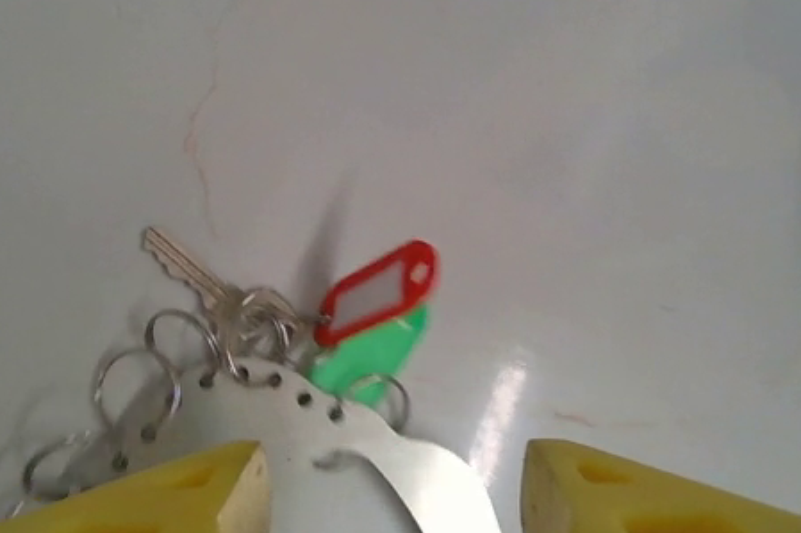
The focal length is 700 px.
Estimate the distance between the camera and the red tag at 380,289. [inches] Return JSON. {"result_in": 7.2}
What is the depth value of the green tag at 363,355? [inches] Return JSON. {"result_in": 7.9}
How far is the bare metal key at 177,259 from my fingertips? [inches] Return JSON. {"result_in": 4.7}
